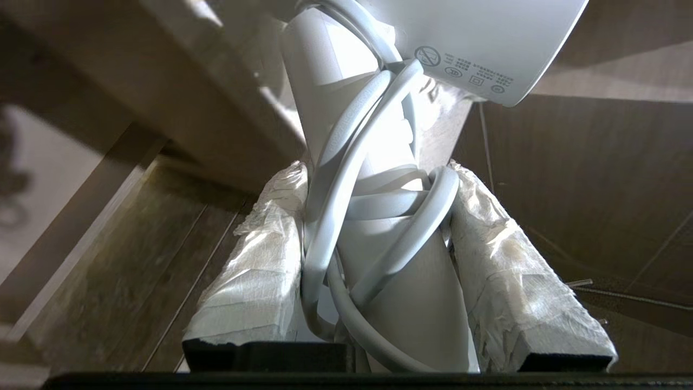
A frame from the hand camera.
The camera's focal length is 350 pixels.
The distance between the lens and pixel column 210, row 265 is 21.3 inches.
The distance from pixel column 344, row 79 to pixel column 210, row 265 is 19.6 inches.
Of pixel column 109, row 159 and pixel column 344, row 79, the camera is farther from pixel column 109, row 159.
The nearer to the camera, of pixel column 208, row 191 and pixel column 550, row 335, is pixel column 550, row 335.
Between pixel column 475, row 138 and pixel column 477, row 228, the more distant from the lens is pixel column 475, row 138.
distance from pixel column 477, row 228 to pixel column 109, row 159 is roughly 27.3 inches
